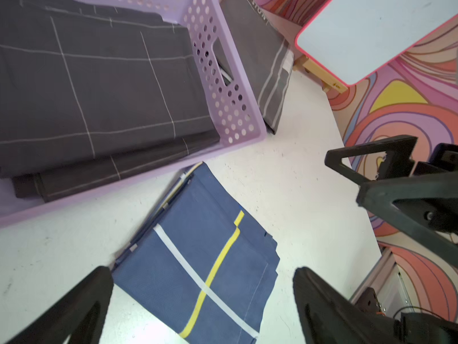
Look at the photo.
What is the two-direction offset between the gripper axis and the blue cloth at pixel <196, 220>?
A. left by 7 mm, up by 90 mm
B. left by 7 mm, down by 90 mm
B. left by 7 mm, down by 90 mm
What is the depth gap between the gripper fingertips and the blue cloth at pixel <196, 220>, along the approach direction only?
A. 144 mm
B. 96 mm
A. 144 mm
